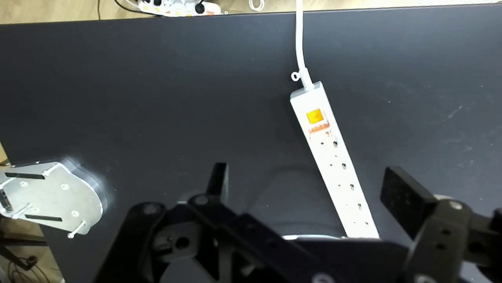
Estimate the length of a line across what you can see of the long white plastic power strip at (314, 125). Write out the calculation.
Real span: about 5.2 cm
Edges: (302, 130), (335, 119)
Span in the image = sqrt((335 - 302)^2 + (130 - 119)^2) = 35 px
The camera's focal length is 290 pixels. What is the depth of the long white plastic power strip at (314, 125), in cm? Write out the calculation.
Distance = focal length * real span / span in the image = 290 * 5.2 / 35 = 43.1 cm
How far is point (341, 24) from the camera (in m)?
0.399
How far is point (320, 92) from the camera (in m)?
0.414
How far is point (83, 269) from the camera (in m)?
0.756
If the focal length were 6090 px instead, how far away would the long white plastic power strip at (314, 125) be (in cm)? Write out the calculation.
Distance = focal length * real span / span in the image = 6090 * 5.2 / 35 = 904.8 cm
